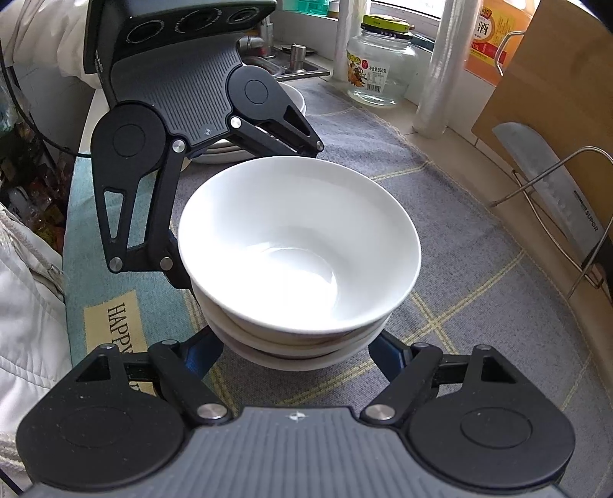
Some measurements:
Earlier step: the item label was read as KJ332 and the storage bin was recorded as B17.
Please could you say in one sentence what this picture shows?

It shows a stack of white bowls between black gripper parts, over a grey cloth-covered surface with household items in the background.

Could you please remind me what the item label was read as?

The item label was read as KJ332.

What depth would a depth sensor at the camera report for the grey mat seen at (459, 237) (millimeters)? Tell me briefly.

247 millimeters, roughly.

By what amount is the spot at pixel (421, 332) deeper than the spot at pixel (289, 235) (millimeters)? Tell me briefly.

Approximately 36 millimeters.

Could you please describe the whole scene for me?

A stack of white bowls sits in the middle of the view, above a grey cloth with yellow lines, with black gripper fingers near it and another black gripper-like device at the upper left. Behind it are a clear jar with a green lid, an orange container and a knife with a dark handle. White fabric is visible along the left side.

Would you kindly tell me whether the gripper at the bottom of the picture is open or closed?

It is open, with its fingers apart.

